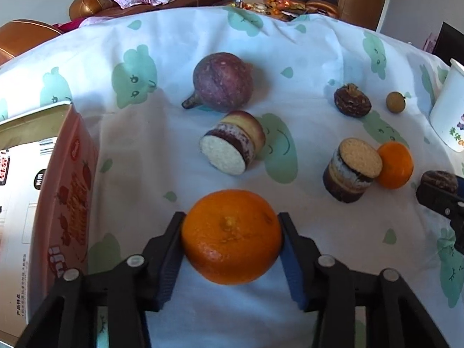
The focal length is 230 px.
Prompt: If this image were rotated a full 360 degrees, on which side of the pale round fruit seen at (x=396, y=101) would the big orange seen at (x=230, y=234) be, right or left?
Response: left

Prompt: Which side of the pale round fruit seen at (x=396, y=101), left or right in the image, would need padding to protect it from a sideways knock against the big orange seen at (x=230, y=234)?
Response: left

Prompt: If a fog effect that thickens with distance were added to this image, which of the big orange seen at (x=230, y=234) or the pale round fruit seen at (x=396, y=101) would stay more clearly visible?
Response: the big orange

